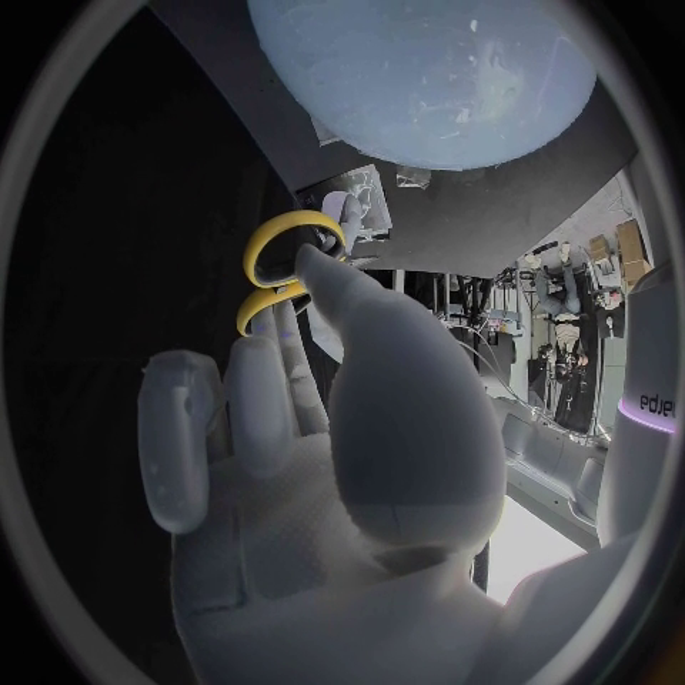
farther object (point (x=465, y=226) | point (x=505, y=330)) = point (x=505, y=330)
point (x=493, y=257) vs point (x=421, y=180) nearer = point (x=421, y=180)
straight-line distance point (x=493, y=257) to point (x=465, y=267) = 9.9 centimeters
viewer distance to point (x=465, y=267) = 51.3 centimeters
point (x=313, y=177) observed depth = 29.7 centimeters
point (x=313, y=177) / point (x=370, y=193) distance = 10.7 centimeters
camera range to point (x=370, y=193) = 31.6 centimeters
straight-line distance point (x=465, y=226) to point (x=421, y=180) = 16.4 centimeters
